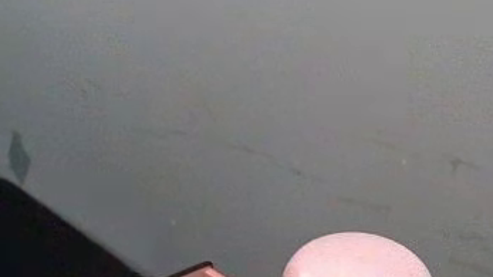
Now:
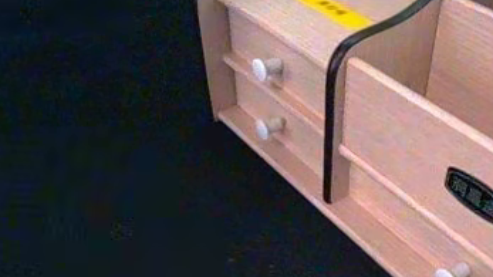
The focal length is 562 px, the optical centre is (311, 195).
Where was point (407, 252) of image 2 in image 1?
out of view
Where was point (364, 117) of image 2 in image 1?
out of view
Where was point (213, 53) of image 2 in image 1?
out of view
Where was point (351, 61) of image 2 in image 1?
out of view
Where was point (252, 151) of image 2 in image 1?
out of view
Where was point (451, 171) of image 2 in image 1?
out of view
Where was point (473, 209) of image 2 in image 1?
out of view
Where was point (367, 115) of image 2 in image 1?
out of view
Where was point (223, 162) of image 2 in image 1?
out of view
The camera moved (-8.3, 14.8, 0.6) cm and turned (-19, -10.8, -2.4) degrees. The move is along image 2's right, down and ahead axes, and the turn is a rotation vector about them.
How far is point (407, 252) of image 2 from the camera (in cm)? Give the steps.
Same point in image 1: out of view, so can't triangulate
Depth ~ 26.9 cm
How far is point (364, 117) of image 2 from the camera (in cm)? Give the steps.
Same point in image 1: out of view, so can't triangulate
Depth ~ 24.6 cm
